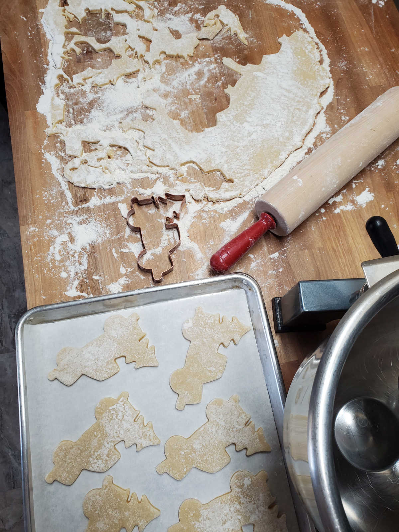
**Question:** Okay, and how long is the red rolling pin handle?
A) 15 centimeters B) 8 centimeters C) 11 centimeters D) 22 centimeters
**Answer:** C

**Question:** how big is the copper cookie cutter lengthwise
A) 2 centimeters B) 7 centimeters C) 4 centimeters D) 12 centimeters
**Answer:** D

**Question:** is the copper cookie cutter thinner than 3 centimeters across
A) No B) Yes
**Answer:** A

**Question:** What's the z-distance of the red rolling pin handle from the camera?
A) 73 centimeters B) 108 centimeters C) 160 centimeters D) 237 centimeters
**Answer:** A

